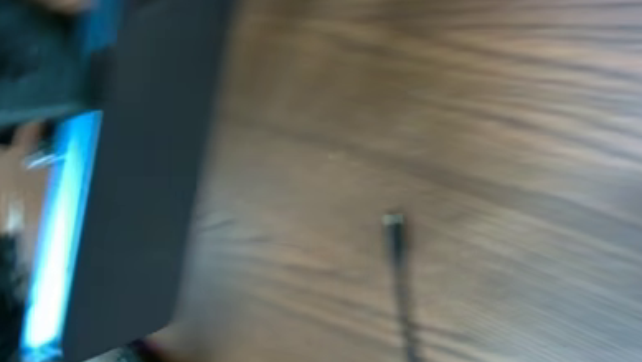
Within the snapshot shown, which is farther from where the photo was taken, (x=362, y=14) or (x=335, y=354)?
(x=335, y=354)

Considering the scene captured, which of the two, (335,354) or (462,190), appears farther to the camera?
(335,354)

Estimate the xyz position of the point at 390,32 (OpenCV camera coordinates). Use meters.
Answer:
(0.039, -0.084, 0.315)

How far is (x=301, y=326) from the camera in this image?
1.326 feet

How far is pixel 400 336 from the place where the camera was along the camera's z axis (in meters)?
0.339

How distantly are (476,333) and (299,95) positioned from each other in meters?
0.190

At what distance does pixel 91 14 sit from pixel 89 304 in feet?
0.259

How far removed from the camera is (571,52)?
251 millimetres

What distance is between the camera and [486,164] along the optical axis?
28.5 centimetres

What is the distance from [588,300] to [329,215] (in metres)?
0.167

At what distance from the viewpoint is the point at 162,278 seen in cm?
17.9

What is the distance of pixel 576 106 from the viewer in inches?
9.92

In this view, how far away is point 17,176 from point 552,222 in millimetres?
814

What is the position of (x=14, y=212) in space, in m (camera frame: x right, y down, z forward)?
(-0.512, 0.052, 0.865)

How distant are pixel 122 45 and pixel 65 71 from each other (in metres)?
0.019

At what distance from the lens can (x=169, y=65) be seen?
16.4cm

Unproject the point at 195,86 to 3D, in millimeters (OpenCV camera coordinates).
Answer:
(-42, -31, 178)

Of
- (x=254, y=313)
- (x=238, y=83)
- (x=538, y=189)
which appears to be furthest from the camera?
(x=254, y=313)

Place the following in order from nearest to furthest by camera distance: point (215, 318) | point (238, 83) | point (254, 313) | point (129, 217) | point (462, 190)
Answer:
point (129, 217), point (462, 190), point (238, 83), point (254, 313), point (215, 318)

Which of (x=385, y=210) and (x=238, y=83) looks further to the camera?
(x=238, y=83)

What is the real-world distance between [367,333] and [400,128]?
0.139 m

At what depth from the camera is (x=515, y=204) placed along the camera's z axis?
0.277 m

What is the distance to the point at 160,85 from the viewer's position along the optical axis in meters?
0.162
